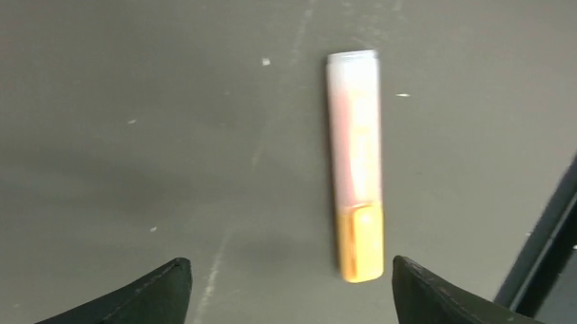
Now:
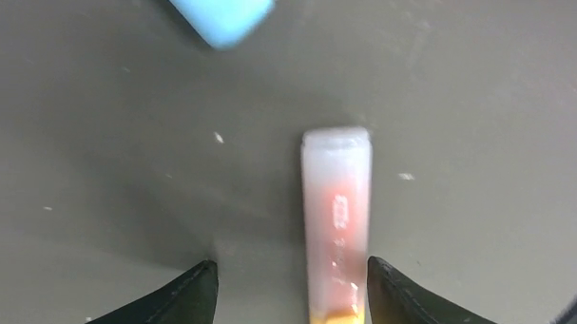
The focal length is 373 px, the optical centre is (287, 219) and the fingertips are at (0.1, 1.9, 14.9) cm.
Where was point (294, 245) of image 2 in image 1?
[322, 153]
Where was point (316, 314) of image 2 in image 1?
[342, 211]
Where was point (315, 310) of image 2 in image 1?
[341, 207]
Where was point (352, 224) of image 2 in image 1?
[367, 126]
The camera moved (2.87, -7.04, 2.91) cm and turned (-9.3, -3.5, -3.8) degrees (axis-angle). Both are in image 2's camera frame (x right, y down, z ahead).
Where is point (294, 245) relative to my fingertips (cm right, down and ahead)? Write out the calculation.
Same point in image 1: (322, 153)
Lens distortion: small
With the camera's turn undone = (322, 153) rotated by (9.3, 3.5, 3.8) degrees = (354, 91)
Shift in y = 91 - 245 = -154 px
Pixels from centre = 91 - 219 = -128 px
Depth = (focal length × move down - pixels from centre × move ahead) / shift = (373 × (-7.04) - (-128) × 2.91) / (-154) = (-2625.92 - (-372.48)) / (-154) = -2253.44 / (-154) = 14.6 cm
Right of the camera = (x - centre x) × depth / focal length = (294 - 287) × 14.6 / 373 = 0.3 cm
Down from the camera = (y - centre y) × depth / focal length = (245 - 219) × 14.6 / 373 = 1.0 cm
Offset = (right, down, depth) - fingertips = (0.3, 1.0, 14.6) - (0.1, 1.9, 14.9) = (0.2, -0.9, -0.3) cm
Would the fingertips close on that exact spot? maybe
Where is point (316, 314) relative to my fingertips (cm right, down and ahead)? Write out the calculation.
Same point in image 1: (342, 211)
Lens distortion: small
With the camera's turn undone = (342, 211) rotated by (9.3, 3.5, 3.8) degrees = (369, 154)
Shift in y = 154 - 314 = -160 px
Pixels from centre = 154 - 219 = -65 px
Depth = (focal length × move down - pixels from centre × move ahead) / shift = (373 × (-7.04) - (-65) × 2.91) / (-160) = (-2625.92 - (-189.15)) / (-160) = -2436.77 / (-160) = 15.2 cm
Right of the camera = (x - centre x) × depth / focal length = (316 - 287) × 15.2 / 373 = 1.2 cm
Down from the camera = (y - centre y) × depth / focal length = (314 - 219) × 15.2 / 373 = 3.9 cm
Offset = (right, down, depth) - fingertips = (1.2, 3.9, 15.2) - (0.1, 1.9, 14.9) = (1.1, 2.0, 0.3) cm
Would the fingertips close on that exact spot? maybe
